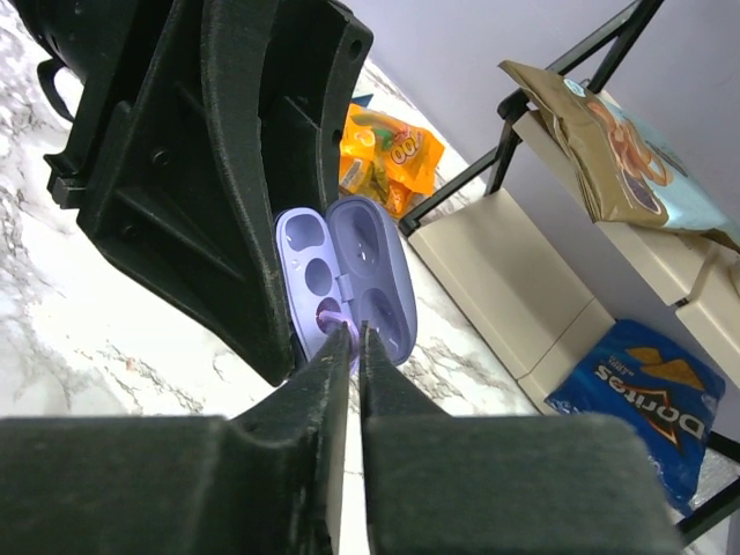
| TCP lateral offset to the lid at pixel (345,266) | Left by 4 millimetres |
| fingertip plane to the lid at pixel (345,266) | 29 millimetres |
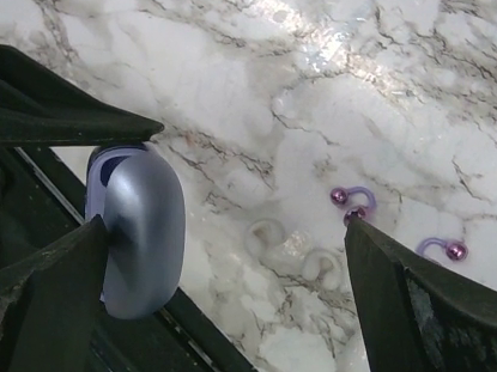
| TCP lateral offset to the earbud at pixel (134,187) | Left by 30 millimetres |
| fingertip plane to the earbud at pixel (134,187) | 13 millimetres |
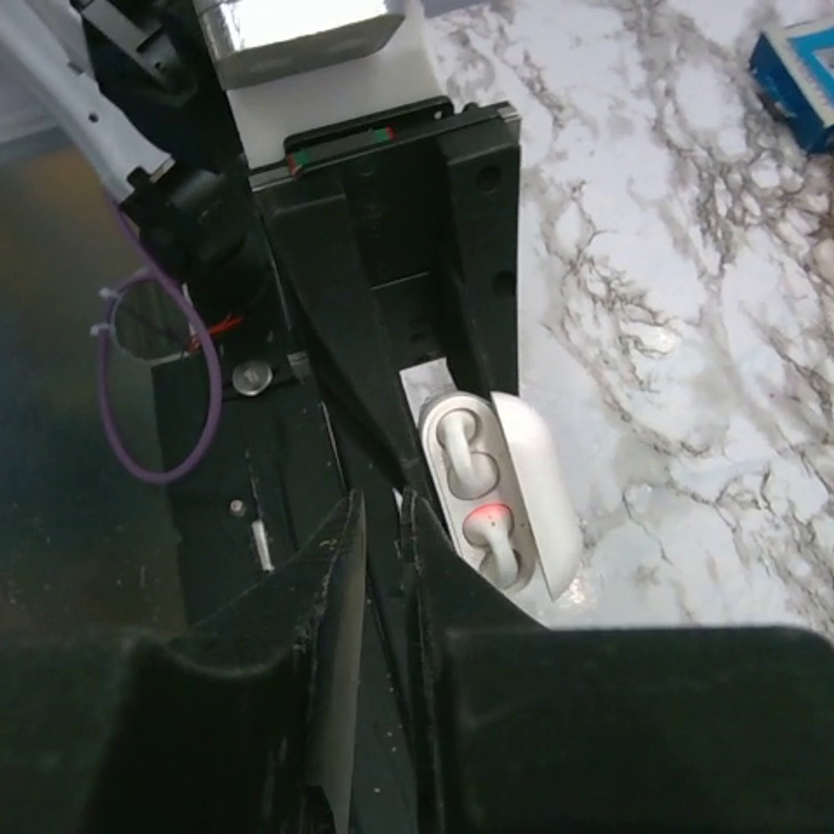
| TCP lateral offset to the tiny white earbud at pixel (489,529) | Right by 29 millimetres |
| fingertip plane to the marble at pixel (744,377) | 251 millimetres |
